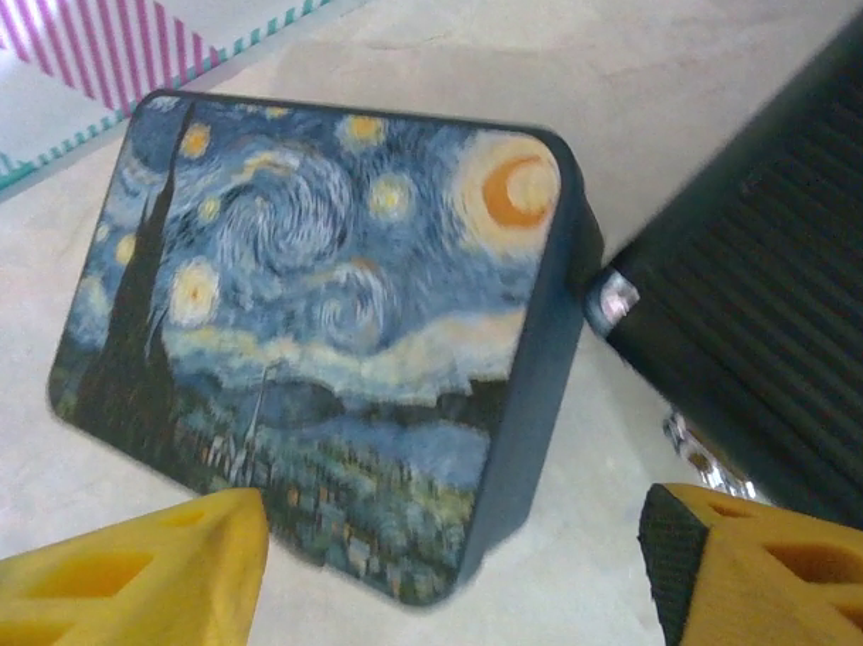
Q1. In the direction the fingers point, how far is the tin at x=326, y=320 ahead of the jaws?
A1. 7.5 centimetres.

Q2. Which way to the tin at x=326, y=320 from the tool tip, left or right?
A2. Left.

